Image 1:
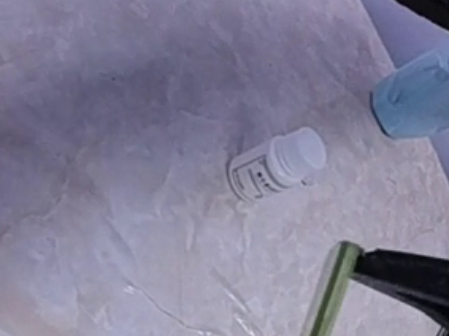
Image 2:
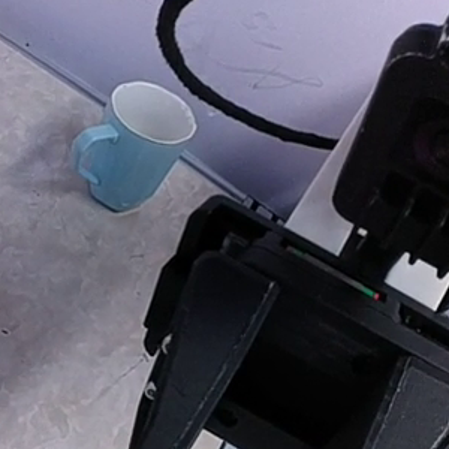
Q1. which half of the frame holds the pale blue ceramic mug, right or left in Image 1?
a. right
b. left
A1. a

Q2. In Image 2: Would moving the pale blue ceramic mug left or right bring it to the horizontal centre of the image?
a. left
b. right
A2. b

